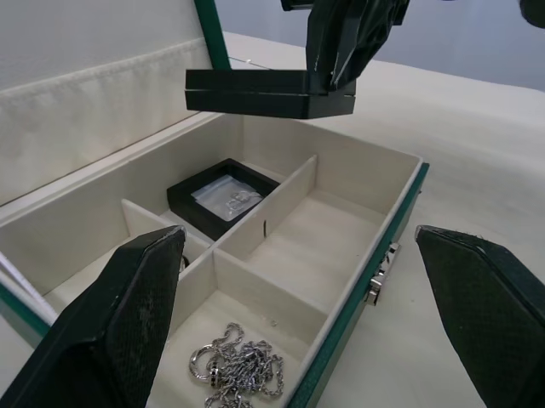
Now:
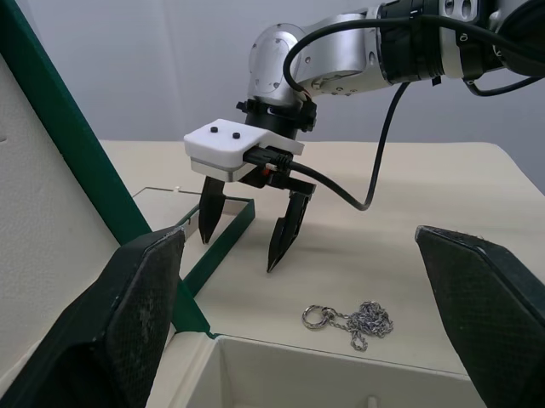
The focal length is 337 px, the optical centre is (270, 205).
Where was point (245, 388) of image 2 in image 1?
[251, 150]
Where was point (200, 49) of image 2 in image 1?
out of view
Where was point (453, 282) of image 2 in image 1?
on the gripper
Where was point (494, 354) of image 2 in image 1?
on the gripper
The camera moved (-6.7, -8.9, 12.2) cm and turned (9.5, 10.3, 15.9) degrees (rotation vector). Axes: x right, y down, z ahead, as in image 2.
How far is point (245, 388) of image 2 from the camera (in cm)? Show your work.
Match in image 1: (251, 150)
Lens distortion: small
With the camera's turn undone = (251, 150) rotated by (-9.5, -10.3, -15.9) degrees = (183, 221)
Parallax in y = 221 - 388 = -167 px
Pixels from centre = 221 - 205 = 16 px
Depth = (focal length · move down - pixels from centre · move ahead) / parallax = (337 · (-8.9) - 16 · 12.2) / (-167) = (-2999.3 - 195.2) / (-167) = -3194.5 / (-167) = 19.1 cm
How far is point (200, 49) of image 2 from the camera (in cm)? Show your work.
Match in image 1: out of view, so can't triangulate
Depth by eye ≈ 83.3 cm
